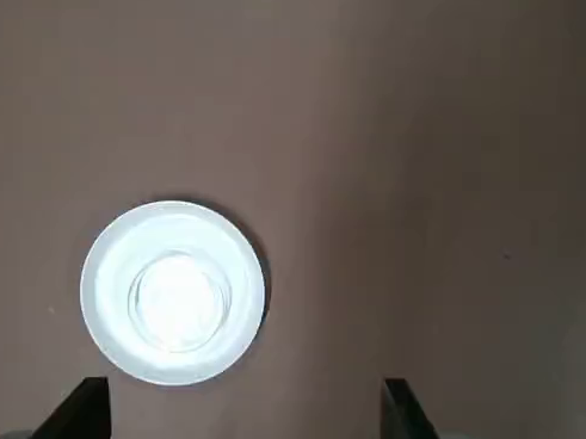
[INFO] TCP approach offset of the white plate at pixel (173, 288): 0.312 metres
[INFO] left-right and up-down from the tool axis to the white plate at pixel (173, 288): 0.098 metres left / 0.043 metres down
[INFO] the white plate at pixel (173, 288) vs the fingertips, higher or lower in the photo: higher
